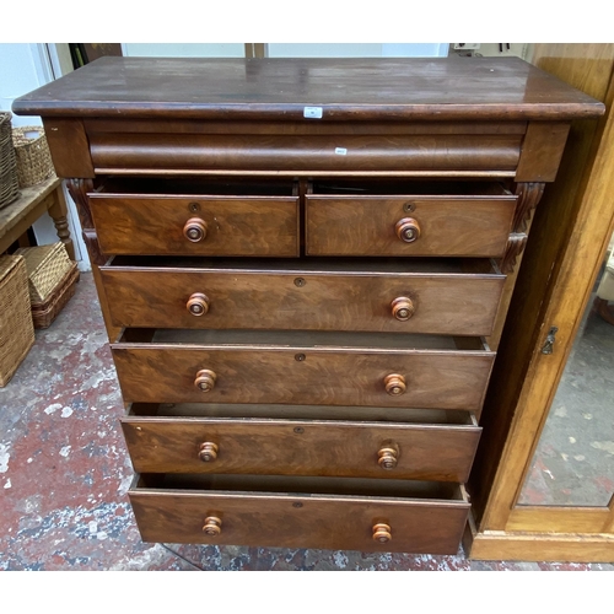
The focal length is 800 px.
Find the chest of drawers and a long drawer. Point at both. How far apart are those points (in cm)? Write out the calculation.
Chest of drawers: at (303, 279), depth ≈ 202.6 cm
Long drawer: at (303, 295), depth ≈ 204.7 cm
Gap across the image ≈ 4.0 cm
Depth gap = 204.7 - 202.6 = 2.1 cm
Distance = sqrt(gap across the image^2 + depth gap^2) = sqrt(4.0^2 + 2.1^2) = 4.5 cm
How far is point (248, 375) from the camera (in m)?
2.17
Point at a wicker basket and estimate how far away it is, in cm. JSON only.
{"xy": [55, 300], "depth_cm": 384.1}
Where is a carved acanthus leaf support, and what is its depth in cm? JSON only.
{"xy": [86, 217], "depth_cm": 203.5}
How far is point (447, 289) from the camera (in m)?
2.03
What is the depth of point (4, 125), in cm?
342.1
